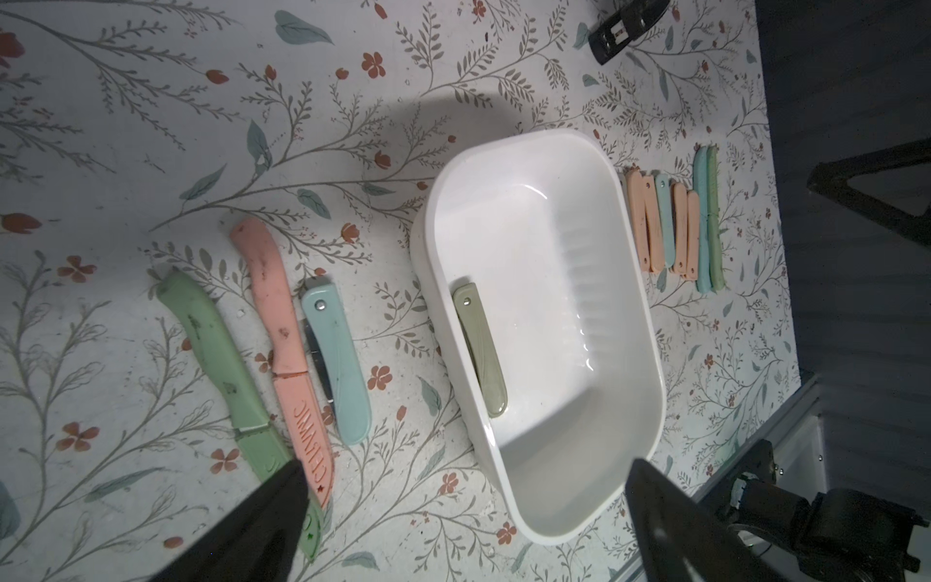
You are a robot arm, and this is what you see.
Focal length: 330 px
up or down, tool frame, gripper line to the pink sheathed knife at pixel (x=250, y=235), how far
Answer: up: 32mm
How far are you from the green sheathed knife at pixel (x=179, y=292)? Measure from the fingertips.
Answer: ~171mm
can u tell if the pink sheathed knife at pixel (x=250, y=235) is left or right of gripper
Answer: left
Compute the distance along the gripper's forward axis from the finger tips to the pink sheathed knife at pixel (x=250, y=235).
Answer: ~111mm
